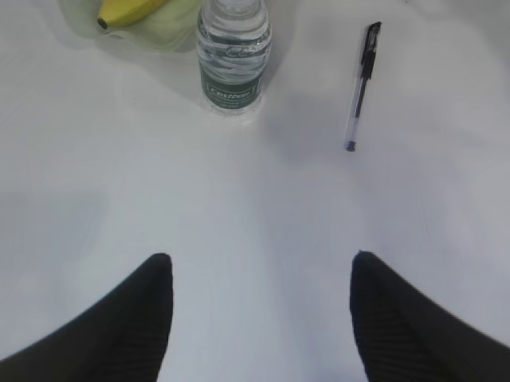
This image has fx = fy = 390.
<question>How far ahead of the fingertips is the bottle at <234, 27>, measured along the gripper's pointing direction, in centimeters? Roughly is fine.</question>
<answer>19</answer>
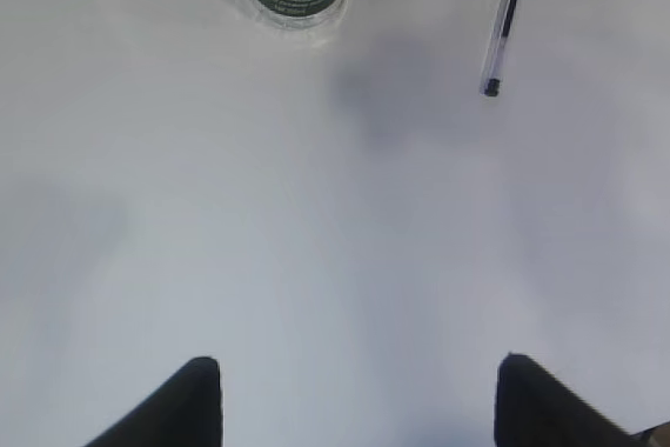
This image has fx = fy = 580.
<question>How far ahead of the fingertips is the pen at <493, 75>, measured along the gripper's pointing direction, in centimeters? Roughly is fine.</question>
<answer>28</answer>
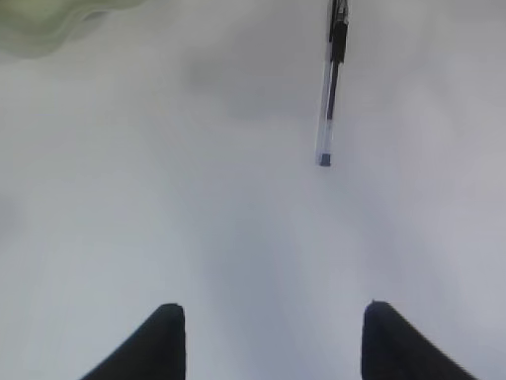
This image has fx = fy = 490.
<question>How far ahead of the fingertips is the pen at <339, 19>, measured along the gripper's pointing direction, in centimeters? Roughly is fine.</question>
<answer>30</answer>
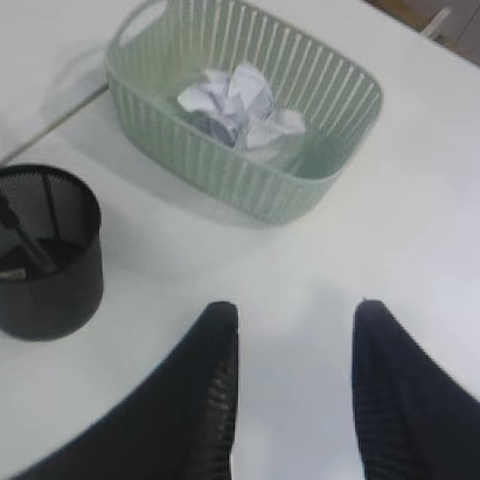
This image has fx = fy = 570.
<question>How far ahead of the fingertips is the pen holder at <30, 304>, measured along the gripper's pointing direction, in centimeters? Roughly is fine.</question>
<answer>19</answer>
